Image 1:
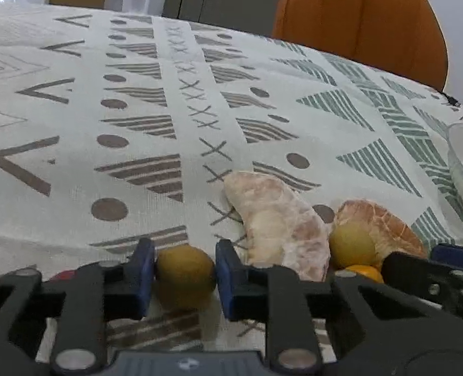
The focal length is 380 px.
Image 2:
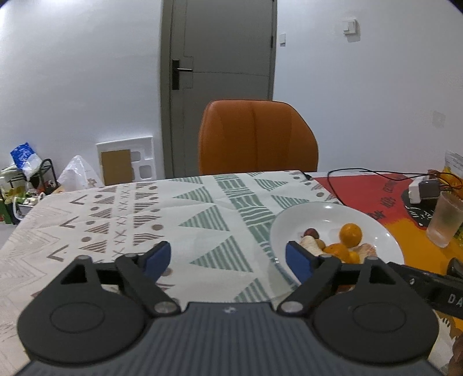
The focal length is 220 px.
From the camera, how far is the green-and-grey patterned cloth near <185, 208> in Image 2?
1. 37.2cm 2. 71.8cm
1. 37.2cm
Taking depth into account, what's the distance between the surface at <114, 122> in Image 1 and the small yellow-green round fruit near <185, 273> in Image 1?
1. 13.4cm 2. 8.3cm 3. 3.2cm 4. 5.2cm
1. 13.4cm
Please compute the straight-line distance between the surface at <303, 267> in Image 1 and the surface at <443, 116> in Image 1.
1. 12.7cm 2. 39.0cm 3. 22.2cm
2. 39.0cm
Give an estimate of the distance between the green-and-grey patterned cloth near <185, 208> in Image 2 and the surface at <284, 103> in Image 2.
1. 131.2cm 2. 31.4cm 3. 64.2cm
3. 64.2cm
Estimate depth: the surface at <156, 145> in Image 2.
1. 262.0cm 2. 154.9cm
2. 154.9cm
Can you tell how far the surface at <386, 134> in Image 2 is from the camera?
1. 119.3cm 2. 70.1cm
2. 70.1cm
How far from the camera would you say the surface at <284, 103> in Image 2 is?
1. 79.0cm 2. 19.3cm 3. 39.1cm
1. 79.0cm
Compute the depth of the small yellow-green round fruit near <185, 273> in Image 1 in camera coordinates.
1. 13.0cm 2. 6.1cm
1. 13.0cm
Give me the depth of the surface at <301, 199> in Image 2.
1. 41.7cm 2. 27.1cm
1. 41.7cm
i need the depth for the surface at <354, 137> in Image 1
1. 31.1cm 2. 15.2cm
1. 31.1cm
